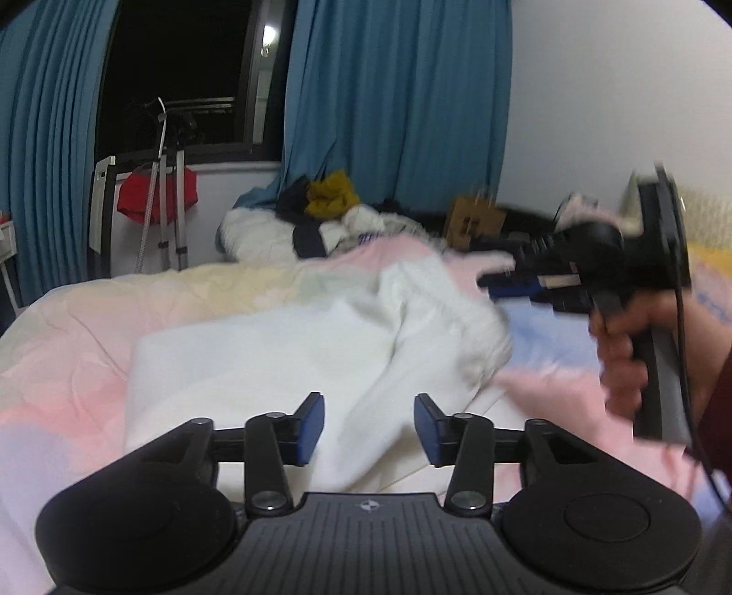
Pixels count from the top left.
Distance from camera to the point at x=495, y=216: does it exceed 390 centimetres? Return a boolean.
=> false
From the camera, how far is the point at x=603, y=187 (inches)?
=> The camera is 56.4 inches from the point at x=603, y=187.
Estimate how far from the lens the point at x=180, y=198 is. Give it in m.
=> Somewhere near 1.191 metres.
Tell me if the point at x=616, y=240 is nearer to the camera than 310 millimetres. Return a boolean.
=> true
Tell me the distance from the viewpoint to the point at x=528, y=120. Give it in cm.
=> Somewhere near 178.9 centimetres.
